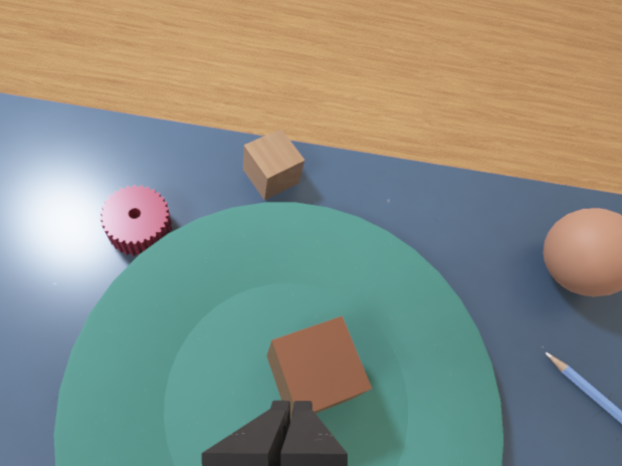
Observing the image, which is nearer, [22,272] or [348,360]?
[348,360]

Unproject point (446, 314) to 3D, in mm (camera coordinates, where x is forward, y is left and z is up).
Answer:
(324, -90, -54)

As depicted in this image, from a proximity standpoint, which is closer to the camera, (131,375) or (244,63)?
(131,375)

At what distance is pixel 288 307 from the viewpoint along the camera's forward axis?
12.64 inches

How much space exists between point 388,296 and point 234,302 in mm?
103

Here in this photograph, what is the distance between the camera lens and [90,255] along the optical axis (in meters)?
0.320

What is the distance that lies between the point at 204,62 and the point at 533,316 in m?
1.225

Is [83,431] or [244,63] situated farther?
[244,63]

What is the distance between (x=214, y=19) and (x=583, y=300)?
1.354 m

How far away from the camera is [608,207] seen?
0.403 metres

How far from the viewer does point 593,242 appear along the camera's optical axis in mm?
317

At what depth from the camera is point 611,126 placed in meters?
1.488

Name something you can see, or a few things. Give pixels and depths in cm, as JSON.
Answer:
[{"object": "gear", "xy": [130, 210], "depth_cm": 31.6}, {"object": "cube", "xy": [318, 366], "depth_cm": 26.5}, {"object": "block", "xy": [272, 164], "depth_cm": 33.6}, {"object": "ball", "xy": [590, 252], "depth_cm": 31.7}, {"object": "pencil", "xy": [592, 392], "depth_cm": 32.5}, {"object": "plate", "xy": [217, 328], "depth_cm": 30.8}]

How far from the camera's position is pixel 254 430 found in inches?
4.57

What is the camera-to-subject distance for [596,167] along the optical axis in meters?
1.407

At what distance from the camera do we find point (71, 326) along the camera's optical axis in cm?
29.9

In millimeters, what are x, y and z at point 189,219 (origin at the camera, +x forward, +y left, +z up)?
(342, 85, 9)

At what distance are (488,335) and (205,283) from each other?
7.74 inches
